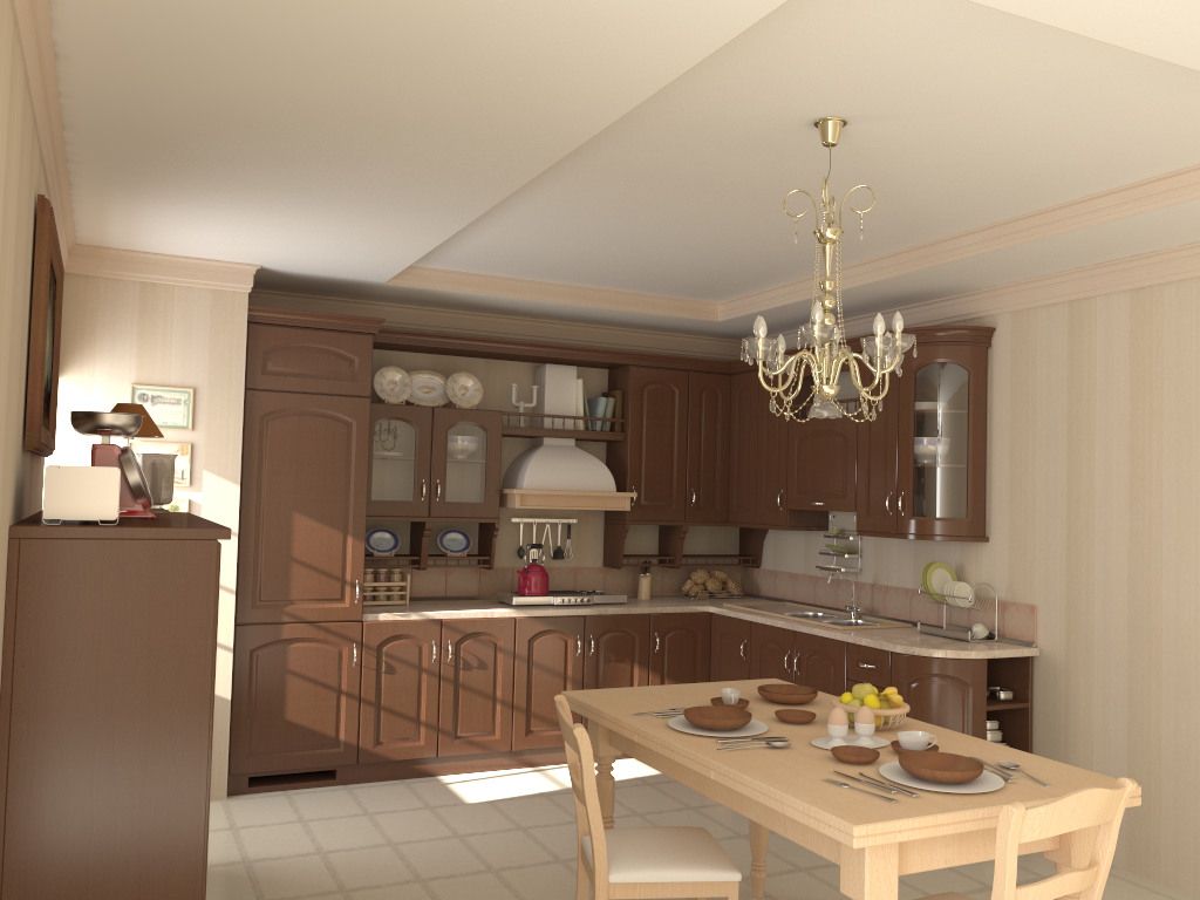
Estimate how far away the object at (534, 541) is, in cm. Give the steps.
Endpoints: (534, 521), (534, 558)
True size ≈ 21.9 cm
Size in pixels = 558 - 521 = 37 px
Focal length ≈ 1040 px
Distance = focal length * true size / size in pixels = 1040 * 21.9 / 37 = 615.6 cm
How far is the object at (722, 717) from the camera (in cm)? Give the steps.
Endpoints: (684, 716), (752, 716)
True size ≈ 20.4 cm
Size in pixels = 752 - 684 = 68 px
Distance = focal length * true size / size in pixels = 1040 * 20.4 / 68 = 312.0 cm
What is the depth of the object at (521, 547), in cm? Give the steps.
Endpoints: (519, 518), (521, 559)
True size ≈ 24.0 cm
Size in pixels = sqrt((521 - 519)^2 + (559 - 518)^2) = 41 px
Distance = focal length * true size / size in pixels = 1040 * 24.0 / 41 = 608.8 cm
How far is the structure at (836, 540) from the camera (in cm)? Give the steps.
Endpoints: (841, 511), (841, 576)
True size ≈ 36.4 cm
Size in pixels = 576 - 511 = 65 px
Distance = focal length * true size / size in pixels = 1040 * 36.4 / 65 = 582.4 cm
